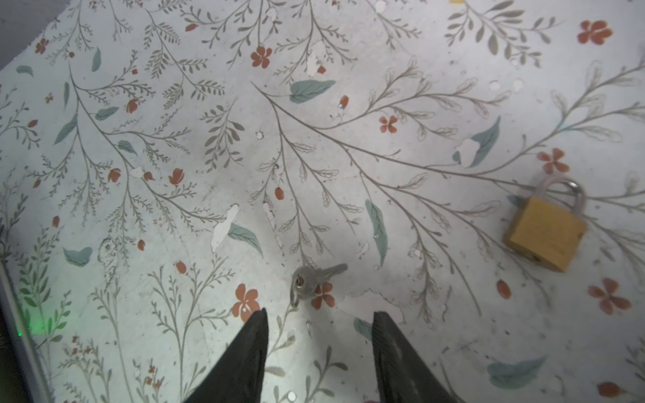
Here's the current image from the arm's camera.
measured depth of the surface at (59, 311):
0.156 meters.
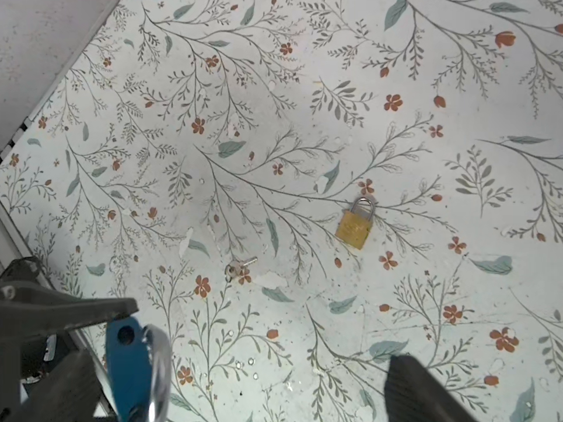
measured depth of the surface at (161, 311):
0.408 meters.
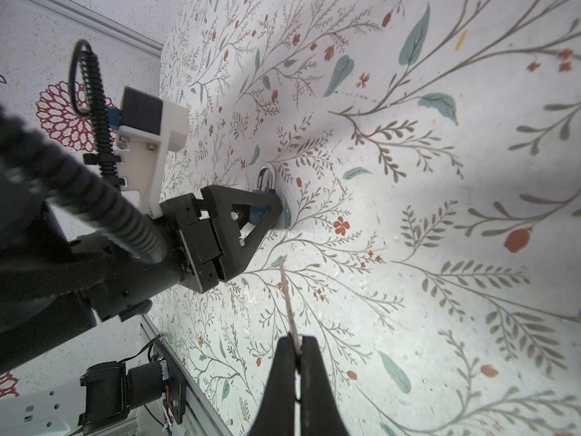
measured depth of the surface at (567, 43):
0.098 meters.
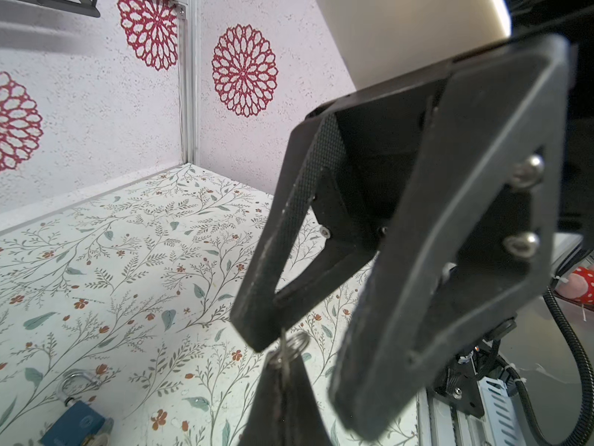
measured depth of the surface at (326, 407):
0.315 meters.
